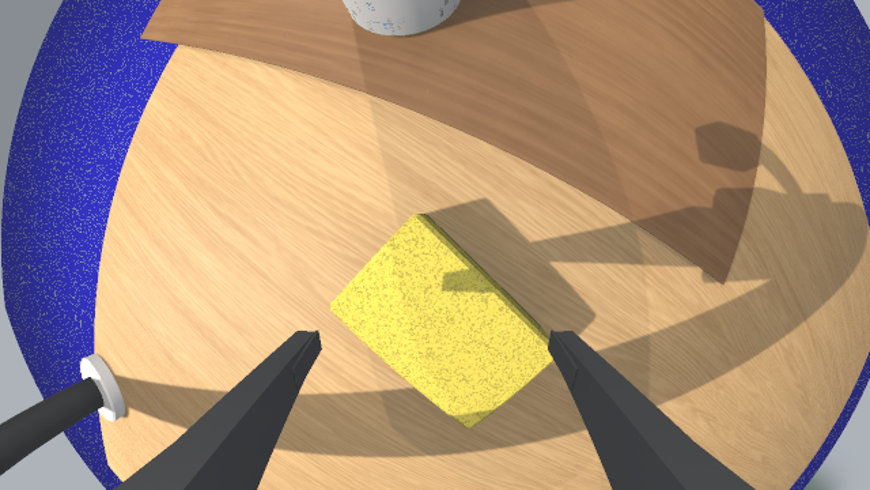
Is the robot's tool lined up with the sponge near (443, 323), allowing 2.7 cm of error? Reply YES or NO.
YES
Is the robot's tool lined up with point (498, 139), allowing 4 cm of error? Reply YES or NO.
NO
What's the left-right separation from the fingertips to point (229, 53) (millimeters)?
153 mm to the left or so.
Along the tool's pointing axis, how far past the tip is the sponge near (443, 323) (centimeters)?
The sponge near (443, 323): 4.2 cm.
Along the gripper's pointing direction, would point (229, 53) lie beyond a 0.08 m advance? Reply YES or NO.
YES
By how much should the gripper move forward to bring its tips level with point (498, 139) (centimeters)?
Around 8.8 cm to go.
